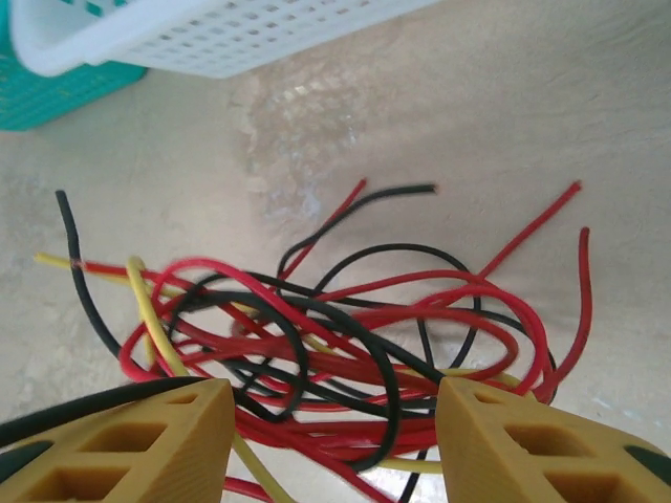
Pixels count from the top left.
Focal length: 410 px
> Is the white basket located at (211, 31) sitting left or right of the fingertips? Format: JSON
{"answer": "left"}
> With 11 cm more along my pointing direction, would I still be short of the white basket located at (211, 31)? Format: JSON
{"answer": true}
